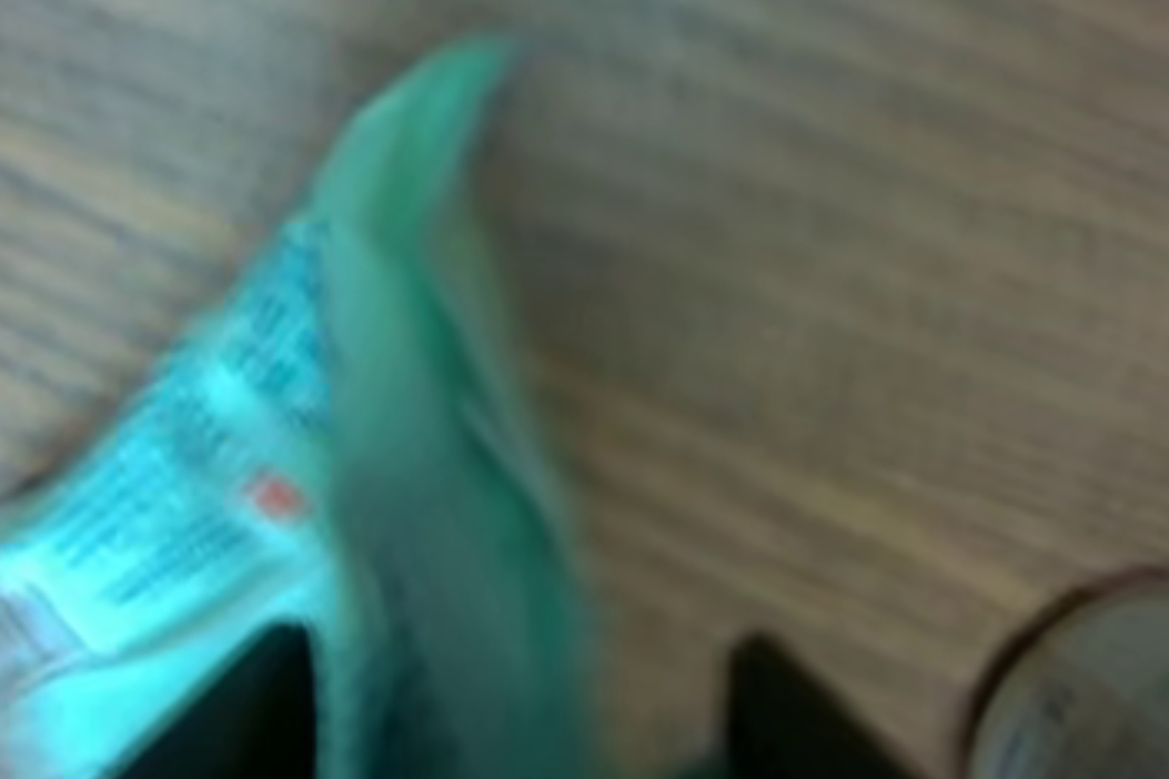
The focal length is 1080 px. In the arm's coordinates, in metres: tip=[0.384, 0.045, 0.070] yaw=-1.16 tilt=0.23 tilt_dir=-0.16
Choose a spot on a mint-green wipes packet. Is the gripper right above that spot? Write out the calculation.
Mint-green wipes packet: pixel (154, 540)
Going straight down, the gripper lands at: (471, 394)
Offset right in the picture ≈ -0.046 m
Offset up in the picture ≈ -0.015 m
Picture right, in the arm's axes = (cos(yaw), sin(yaw)) = (cos(-1.16), sin(-1.16)) = (0.399, -0.917)
Picture up, in the arm's axes = (-sin(yaw), cos(yaw)) = (0.917, 0.399)
Move = offset right × picture right + offset up × picture up = -0.046 × (0.399, -0.917) + (-0.015) × (0.917, 0.399) = (-0.032, 0.036) m
Target = tip + move = (0.384, 0.045) + (-0.032, 0.036) = (0.352, 0.081) m
Length of the move = √((-0.032)² + 0.036²) = 0.048 m
Lined up (within 0.02 m)? 0.048 ≥ 0.02, so no
